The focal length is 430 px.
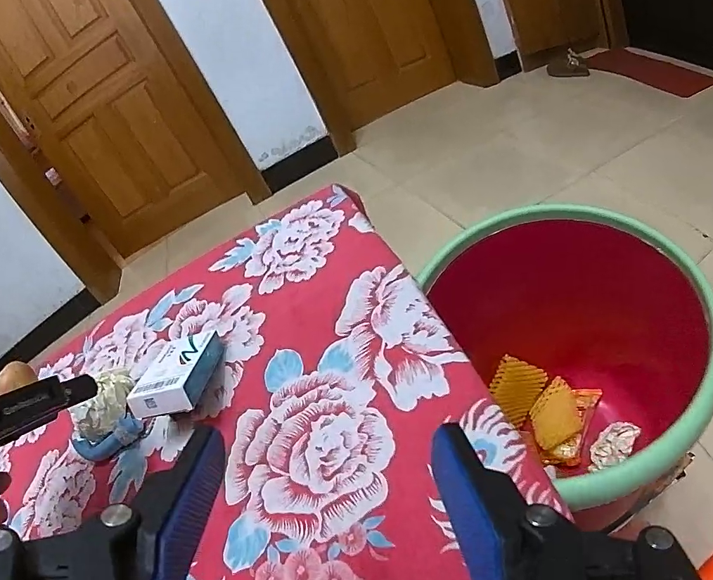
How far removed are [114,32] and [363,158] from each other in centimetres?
129.1

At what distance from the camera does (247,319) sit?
0.363 meters

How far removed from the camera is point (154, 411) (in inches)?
10.33

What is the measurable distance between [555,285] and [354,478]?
0.869 ft

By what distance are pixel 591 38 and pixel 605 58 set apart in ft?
0.781

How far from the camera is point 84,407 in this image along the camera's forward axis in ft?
0.933

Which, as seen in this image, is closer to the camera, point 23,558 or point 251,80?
point 23,558

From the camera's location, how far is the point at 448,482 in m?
0.099

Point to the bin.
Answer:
[710, 326]

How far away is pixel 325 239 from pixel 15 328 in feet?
6.997

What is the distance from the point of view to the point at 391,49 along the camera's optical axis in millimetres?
1983

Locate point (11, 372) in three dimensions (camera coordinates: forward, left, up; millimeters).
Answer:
(378, 401, -89)

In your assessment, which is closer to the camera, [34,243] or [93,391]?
[93,391]

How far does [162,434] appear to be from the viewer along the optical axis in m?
0.297

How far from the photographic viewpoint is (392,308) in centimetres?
30.9

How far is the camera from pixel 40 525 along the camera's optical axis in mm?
263

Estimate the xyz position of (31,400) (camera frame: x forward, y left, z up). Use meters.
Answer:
(0.193, 0.189, -0.061)

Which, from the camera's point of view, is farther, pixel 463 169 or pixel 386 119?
pixel 386 119
